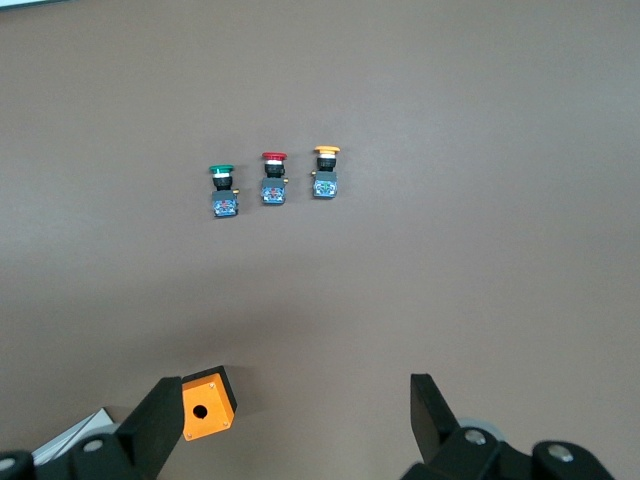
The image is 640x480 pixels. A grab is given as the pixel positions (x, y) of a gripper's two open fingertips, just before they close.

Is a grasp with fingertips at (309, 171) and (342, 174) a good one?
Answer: Yes

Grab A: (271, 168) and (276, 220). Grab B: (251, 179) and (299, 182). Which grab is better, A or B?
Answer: B

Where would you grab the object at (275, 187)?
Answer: [[257, 178], [293, 178]]

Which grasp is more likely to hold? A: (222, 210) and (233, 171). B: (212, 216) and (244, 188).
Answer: B

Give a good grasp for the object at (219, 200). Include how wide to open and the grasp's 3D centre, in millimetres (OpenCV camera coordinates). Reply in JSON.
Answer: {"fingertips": [[208, 191], [245, 190]], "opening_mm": 56, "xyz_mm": [-149, -79, 604]}

